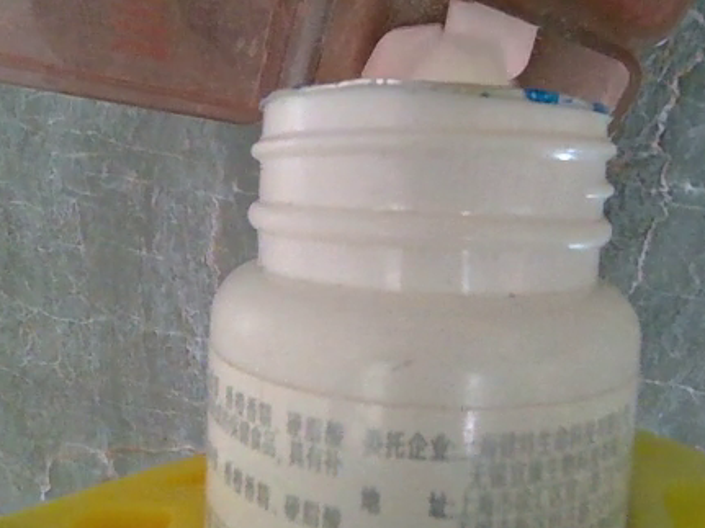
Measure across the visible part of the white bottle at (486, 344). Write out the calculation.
True size ≈ 4.1 cm
Edge pixels: (211, 344), (637, 344)
Size in the image = 637 - 211 = 426 px
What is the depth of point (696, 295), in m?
0.106
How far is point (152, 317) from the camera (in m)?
0.145
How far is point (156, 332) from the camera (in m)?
0.147
